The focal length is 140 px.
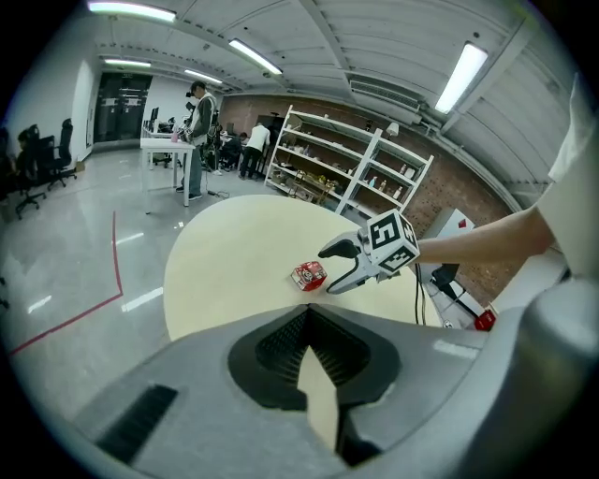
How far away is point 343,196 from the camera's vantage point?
2.573m

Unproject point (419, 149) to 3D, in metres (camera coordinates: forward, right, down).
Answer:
(2.084, 2.323, -1.764)

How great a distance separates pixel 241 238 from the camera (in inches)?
14.65

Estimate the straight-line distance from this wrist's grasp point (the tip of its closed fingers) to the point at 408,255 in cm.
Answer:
19.6

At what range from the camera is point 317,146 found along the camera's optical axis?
3034 mm

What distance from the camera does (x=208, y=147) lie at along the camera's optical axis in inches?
59.59

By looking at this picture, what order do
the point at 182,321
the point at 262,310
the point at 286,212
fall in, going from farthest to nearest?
the point at 286,212, the point at 262,310, the point at 182,321

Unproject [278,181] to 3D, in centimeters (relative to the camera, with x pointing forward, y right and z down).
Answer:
(316.9, -59.8, -131.8)

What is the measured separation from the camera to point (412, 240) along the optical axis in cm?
20.4

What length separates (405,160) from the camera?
2221 millimetres

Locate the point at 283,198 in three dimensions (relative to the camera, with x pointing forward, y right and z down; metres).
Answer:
(0.765, -0.115, -0.212)

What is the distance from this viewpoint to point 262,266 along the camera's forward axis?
0.323 m

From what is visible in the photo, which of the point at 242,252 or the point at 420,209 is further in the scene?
the point at 420,209

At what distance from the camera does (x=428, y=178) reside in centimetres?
217.2

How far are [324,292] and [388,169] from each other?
251.5cm

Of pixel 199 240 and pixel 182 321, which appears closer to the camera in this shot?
pixel 182 321

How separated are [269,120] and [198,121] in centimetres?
259.2

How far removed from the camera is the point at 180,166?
250.8 cm

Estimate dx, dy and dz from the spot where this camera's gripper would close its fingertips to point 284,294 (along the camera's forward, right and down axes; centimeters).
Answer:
(17.2, -4.9, 6.7)

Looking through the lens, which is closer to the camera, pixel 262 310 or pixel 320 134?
pixel 262 310

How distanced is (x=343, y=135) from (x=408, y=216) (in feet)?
7.483

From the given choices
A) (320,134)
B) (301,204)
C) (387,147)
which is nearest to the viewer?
(301,204)

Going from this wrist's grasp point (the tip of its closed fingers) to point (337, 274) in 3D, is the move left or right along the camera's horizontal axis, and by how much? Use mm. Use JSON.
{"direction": "right", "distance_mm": 90}

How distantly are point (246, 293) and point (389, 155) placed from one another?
3.353 metres

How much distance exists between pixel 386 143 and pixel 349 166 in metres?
0.968

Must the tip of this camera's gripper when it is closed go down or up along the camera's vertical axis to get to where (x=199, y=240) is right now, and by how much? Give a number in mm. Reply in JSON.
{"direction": "up", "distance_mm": 43}

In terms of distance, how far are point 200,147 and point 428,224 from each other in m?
4.184
